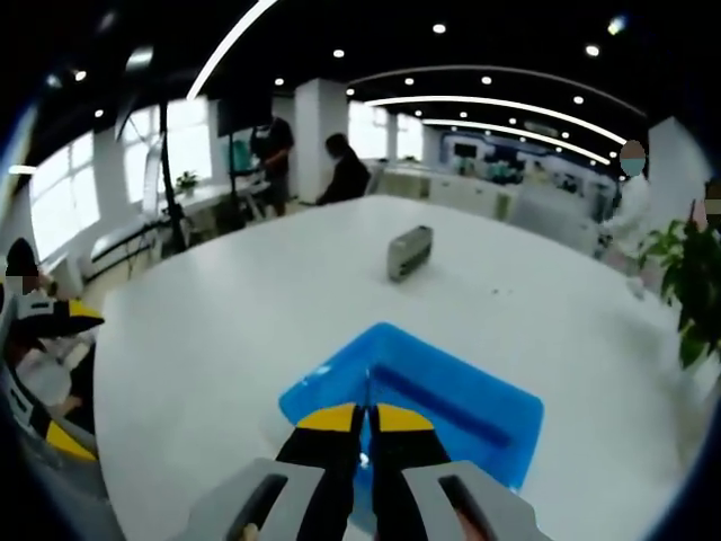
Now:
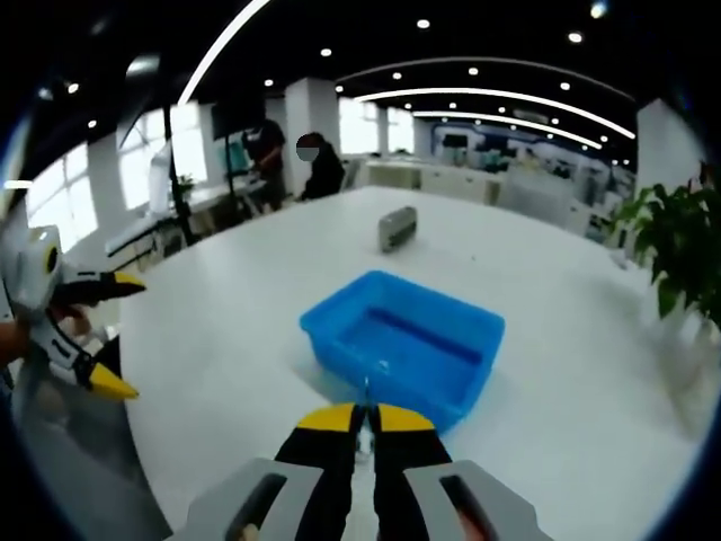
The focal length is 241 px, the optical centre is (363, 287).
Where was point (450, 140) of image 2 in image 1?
[459, 149]
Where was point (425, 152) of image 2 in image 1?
[433, 161]
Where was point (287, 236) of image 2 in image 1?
[284, 250]
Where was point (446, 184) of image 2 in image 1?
[455, 194]
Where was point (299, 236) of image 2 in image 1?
[297, 251]
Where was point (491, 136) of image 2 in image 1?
[501, 148]
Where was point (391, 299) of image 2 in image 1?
[404, 356]
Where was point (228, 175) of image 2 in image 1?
[230, 174]
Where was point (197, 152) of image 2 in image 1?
[203, 148]
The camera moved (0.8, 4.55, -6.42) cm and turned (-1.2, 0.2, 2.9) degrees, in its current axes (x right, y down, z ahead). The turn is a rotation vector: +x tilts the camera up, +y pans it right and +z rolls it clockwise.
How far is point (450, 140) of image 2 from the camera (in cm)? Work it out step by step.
Match in image 1: (459, 149)
Lens distortion: too large to triangulate
Depth ≈ 401.7 cm
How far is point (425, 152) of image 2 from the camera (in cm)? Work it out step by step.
Match in image 1: (433, 161)
Lens distortion: too large to triangulate
Depth ≈ 510.8 cm
